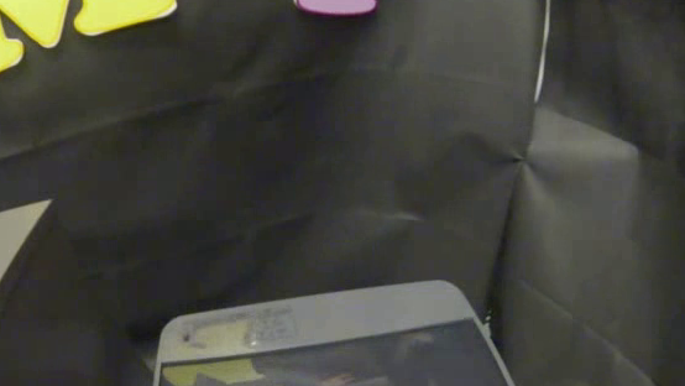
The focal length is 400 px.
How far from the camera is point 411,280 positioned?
0.845 m

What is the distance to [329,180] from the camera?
0.738 meters

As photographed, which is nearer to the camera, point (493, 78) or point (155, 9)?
point (155, 9)

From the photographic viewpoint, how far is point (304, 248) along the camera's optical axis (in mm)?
788

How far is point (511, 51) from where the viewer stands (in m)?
0.590

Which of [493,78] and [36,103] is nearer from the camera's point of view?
[36,103]

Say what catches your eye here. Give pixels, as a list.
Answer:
- small grey top-loading washing machine (320, 319)

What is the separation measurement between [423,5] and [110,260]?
750 mm

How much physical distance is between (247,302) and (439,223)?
442mm

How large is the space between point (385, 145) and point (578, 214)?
1.230ft

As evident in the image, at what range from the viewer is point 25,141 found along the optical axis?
1.533 ft

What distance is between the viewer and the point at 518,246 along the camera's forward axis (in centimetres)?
74.1

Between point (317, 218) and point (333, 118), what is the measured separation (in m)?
0.225

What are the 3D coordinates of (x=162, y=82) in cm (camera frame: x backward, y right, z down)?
(-52.9, -25.5, -20.2)

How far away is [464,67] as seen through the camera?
24.96 inches

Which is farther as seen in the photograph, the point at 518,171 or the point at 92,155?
the point at 518,171

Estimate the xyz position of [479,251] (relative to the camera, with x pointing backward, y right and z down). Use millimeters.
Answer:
(-785, 284, 128)

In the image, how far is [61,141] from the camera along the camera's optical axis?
497 millimetres
